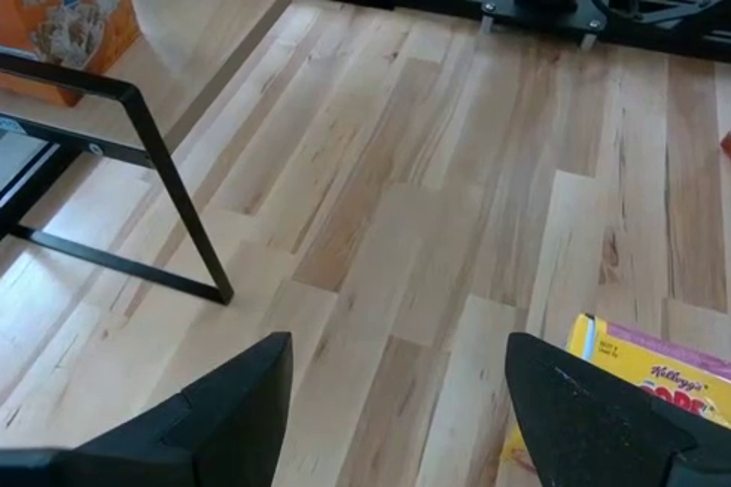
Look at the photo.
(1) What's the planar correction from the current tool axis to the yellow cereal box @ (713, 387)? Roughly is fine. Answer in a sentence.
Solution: It's 12 cm to the right and 5 cm down in the gripper's frame.
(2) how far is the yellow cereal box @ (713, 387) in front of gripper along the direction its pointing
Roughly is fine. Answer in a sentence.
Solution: The along-axis distance from the fingertips to the yellow cereal box @ (713, 387) works out to 6 cm.
